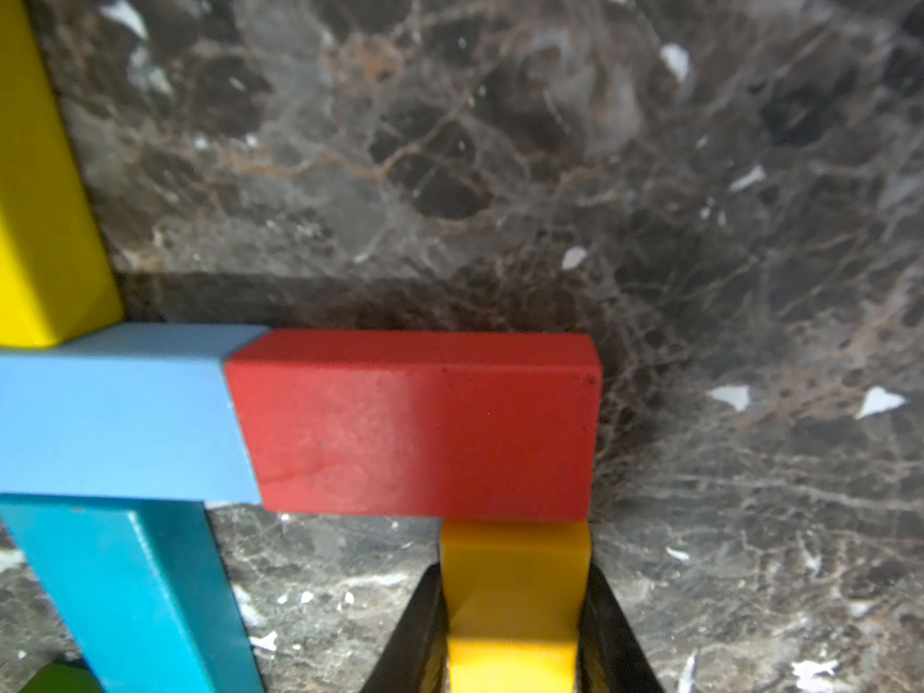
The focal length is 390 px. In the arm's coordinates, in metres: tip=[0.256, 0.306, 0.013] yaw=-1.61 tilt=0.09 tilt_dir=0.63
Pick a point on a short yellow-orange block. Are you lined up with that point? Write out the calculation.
Short yellow-orange block: pixel (514, 575)
Spot straight below the gripper: (511, 574)
Offset right in the picture ≈ 0.001 m
Offset up in the picture ≈ 0.015 m
Picture right, in the arm's axes = (cos(yaw), sin(yaw)) = (cos(-1.61), sin(-1.61)) = (-0.039, -0.999)
Picture up, in the arm's axes = (-sin(yaw), cos(yaw)) = (0.999, -0.039)
Move = offset right * picture right + offset up * picture up = 0.001 * (-0.039, -0.999) + 0.015 * (0.999, -0.039) = (0.015, -0.002) m
New position = tip + move = (0.256, 0.306) + (0.015, -0.002) = (0.271, 0.304) m
Distance to move = sqrt(0.015^2 + (-0.002)^2) = 0.015 m
Lined up (within 0.02 m)? 0.015 < 0.02, so yes
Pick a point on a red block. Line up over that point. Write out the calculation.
Red block: pixel (422, 425)
Spot straight below the gripper: (511, 574)
Offset right in the picture ≈ -0.014 m
Offset up in the picture ≈ 0.048 m
Picture right, in the arm's axes = (cos(yaw), sin(yaw)) = (cos(-1.61), sin(-1.61)) = (-0.039, -0.999)
Picture up, in the arm's axes = (-sin(yaw), cos(yaw)) = (0.999, -0.039)
Move = offset right * picture right + offset up * picture up = -0.014 * (-0.039, -0.999) + 0.048 * (0.999, -0.039) = (0.048, 0.012) m
New position = tip + move = (0.256, 0.306) + (0.048, 0.012) = (0.304, 0.318) m
Distance to move = sqrt(0.048^2 + 0.012^2) = 0.049 m
Lined up already (within 0.02 m)? 0.049 >= 0.02, so no
